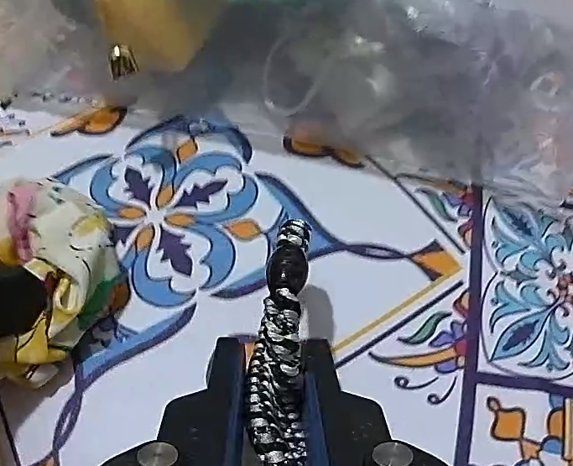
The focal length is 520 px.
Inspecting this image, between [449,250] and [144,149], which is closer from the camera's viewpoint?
[449,250]

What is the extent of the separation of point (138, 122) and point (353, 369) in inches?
5.12

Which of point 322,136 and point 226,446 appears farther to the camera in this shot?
point 322,136

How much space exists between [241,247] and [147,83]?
76 millimetres

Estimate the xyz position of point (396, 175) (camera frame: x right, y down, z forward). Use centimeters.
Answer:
(3.8, -2.0, 17.4)

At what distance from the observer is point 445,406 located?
12.6 centimetres

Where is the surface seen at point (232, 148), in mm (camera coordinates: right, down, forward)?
(-19, -31, 187)

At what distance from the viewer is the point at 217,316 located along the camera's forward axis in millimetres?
147

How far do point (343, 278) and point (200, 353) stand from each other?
1.84 inches

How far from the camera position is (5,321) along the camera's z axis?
124 millimetres

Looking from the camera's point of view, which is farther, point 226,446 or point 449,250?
point 449,250

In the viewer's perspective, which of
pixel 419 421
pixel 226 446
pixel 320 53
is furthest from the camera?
pixel 320 53

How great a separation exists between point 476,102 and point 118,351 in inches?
4.98

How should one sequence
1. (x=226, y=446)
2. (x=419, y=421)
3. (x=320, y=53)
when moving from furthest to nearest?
(x=320, y=53) > (x=419, y=421) > (x=226, y=446)

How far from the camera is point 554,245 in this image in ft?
0.511

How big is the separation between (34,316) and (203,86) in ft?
0.321

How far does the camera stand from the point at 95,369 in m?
0.138

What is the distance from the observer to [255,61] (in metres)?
0.160

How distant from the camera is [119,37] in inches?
6.65

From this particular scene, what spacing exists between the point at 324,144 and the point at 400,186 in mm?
32

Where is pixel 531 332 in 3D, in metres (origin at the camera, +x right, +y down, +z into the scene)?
(0.071, 0.029, 0.137)

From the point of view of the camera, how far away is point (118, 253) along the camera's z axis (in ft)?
0.531

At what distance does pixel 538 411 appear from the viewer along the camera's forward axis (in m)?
0.124
